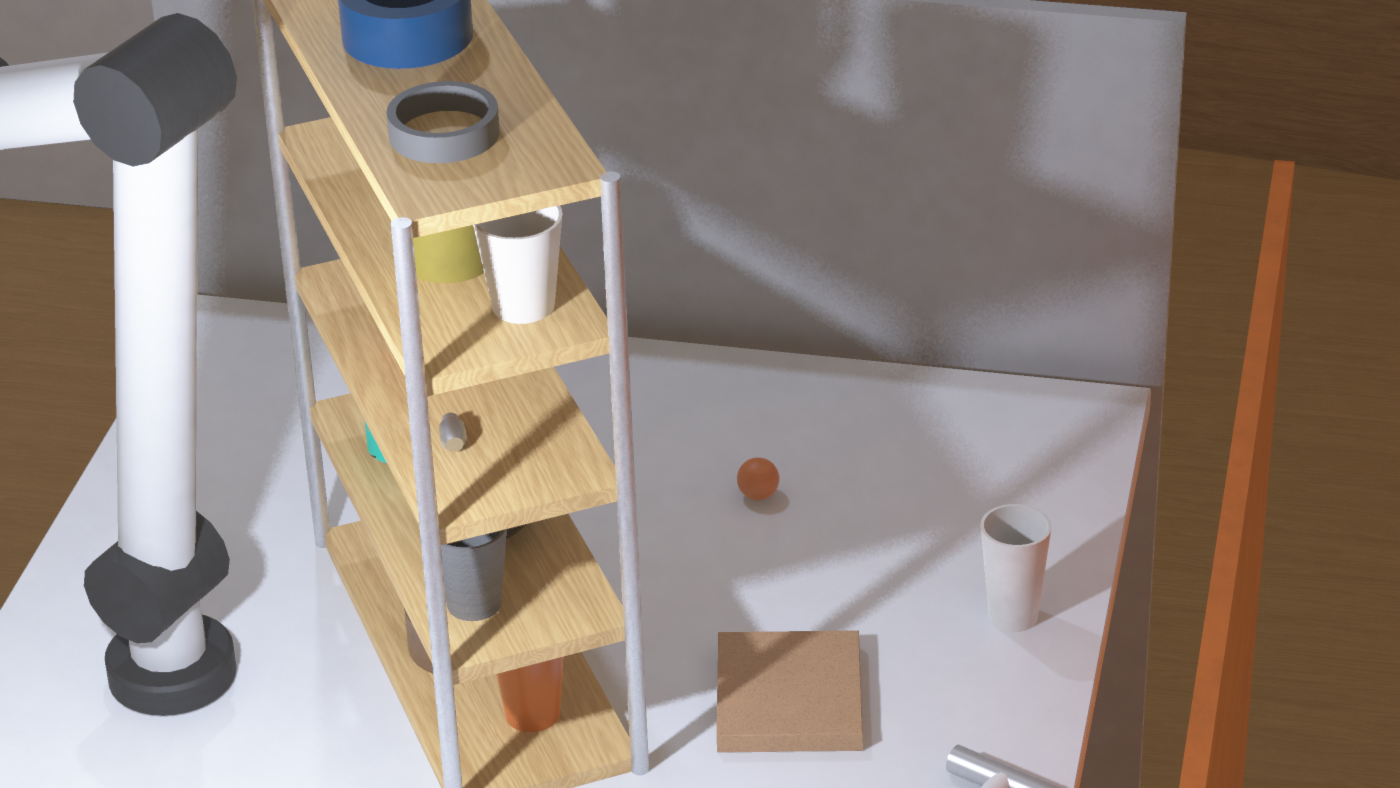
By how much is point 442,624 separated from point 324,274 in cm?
43.8

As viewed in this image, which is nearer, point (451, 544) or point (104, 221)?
point (451, 544)

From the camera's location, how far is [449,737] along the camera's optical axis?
301.3cm

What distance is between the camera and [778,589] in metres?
3.336

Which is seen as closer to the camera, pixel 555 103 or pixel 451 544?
pixel 555 103

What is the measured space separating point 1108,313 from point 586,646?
82.7cm

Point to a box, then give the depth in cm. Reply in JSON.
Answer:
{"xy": [789, 691], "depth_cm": 317.9}

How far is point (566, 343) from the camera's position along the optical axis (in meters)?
2.845

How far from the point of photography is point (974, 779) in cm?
308.5

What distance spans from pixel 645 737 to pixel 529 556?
194 mm

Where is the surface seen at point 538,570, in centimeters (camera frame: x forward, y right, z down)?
(309.6, -14.5, 15.9)

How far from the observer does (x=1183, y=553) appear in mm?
4826

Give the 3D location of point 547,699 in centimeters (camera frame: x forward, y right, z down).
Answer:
(312.9, -13.8, 27.7)

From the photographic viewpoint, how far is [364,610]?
330.2 centimetres

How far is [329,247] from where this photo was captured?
3751mm

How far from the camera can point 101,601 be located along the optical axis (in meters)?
3.166

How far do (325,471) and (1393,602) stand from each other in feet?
5.941

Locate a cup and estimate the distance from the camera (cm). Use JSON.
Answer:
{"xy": [521, 263], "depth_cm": 282.8}

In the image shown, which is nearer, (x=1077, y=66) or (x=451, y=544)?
(x=451, y=544)
